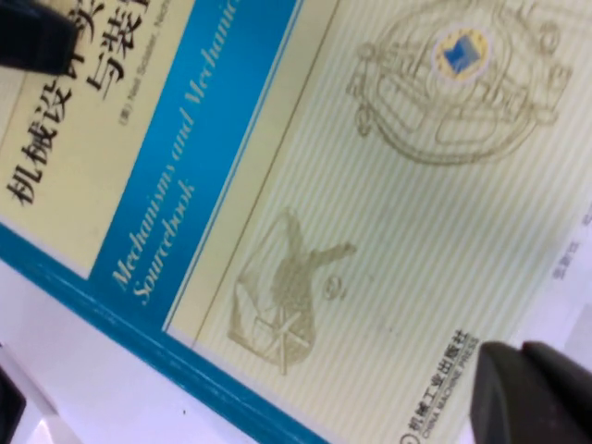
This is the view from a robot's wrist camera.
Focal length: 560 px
In this image, is pixel (x=566, y=407) over 200 millimeters away from the camera? (Y/N)

N

Camera-to-pixel (x=541, y=397) range?

92 millimeters

For this image, is the camera closer to pixel (x=545, y=333) or not, when compared with pixel (x=564, y=395)? (Y/N)

N

I want to know how far pixel (x=532, y=397) is from the camera.

92 millimeters

I need the actual distance from pixel (x=578, y=413) to pixel (x=541, y=397), not the on-screen one.

6 millimeters

What's the z-distance of pixel (x=583, y=422) from the camera?

87 millimeters

distance pixel (x=566, y=407) and pixel (x=583, y=422)

4 millimeters

